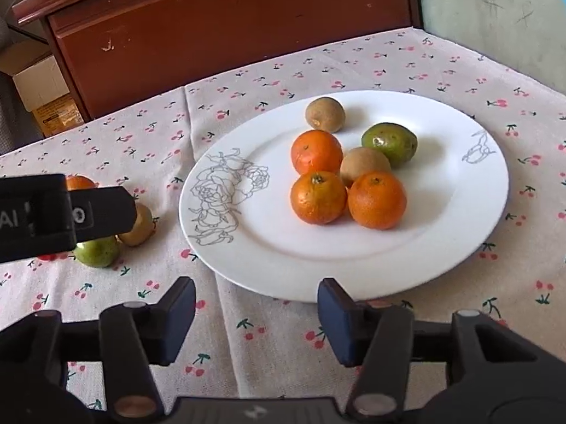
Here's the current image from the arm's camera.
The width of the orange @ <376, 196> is 3.1 cm.
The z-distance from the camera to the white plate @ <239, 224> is 23.7 cm.
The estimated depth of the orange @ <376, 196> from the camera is 19.9 cm.
